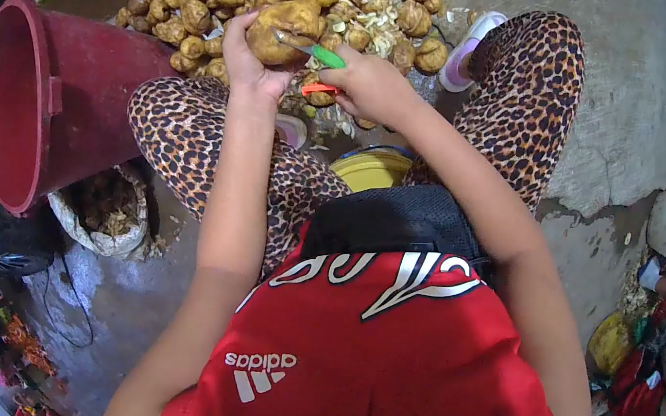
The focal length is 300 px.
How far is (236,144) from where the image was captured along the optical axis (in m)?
0.304

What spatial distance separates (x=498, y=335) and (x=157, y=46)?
0.861 meters

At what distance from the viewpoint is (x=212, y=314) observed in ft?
0.831

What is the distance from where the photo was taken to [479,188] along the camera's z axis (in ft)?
0.968

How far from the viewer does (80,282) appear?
1010mm

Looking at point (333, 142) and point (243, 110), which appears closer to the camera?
point (243, 110)

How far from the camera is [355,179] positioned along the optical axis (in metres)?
0.481

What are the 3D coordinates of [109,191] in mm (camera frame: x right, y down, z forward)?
(-706, -36, 762)

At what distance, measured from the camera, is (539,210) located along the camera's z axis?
778 mm

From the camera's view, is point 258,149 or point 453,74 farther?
point 453,74

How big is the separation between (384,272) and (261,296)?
0.347 ft

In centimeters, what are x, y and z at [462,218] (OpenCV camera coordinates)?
(14.6, 1.5, 31.6)

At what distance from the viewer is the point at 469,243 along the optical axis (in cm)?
31.1

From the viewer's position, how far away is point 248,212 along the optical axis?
0.319 m

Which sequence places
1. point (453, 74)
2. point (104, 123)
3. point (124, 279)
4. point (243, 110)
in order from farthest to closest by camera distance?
point (124, 279) > point (453, 74) > point (104, 123) > point (243, 110)

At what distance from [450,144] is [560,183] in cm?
71.6

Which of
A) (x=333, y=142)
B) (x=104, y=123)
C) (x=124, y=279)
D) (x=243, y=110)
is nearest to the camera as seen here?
(x=243, y=110)

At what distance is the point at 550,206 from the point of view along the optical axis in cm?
77.7

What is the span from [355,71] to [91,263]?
1.319 metres

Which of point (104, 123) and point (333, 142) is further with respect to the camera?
point (333, 142)

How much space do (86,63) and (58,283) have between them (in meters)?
1.398

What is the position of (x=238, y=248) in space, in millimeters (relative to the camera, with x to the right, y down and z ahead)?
(-104, 46, 320)

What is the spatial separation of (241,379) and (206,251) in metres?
0.181
